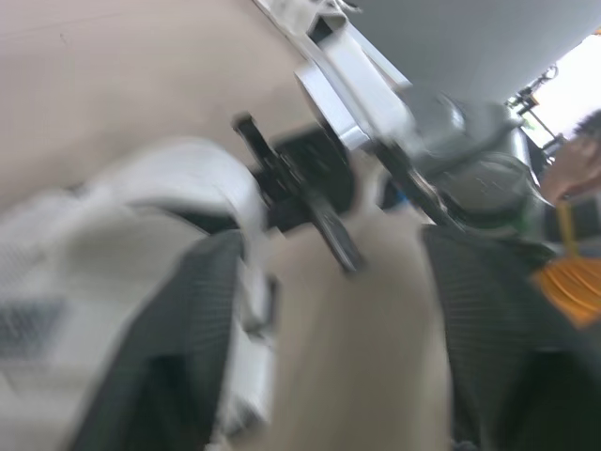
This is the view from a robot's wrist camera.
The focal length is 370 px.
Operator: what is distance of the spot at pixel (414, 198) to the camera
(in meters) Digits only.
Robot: 0.172
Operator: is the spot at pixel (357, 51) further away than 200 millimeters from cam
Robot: no
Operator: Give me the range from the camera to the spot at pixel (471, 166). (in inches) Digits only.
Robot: 10.4
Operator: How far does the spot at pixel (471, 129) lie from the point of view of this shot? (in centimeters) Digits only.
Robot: 25.6
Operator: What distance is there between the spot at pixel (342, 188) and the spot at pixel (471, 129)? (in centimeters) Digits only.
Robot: 12.1
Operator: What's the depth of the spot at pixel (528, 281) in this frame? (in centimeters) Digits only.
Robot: 7.3
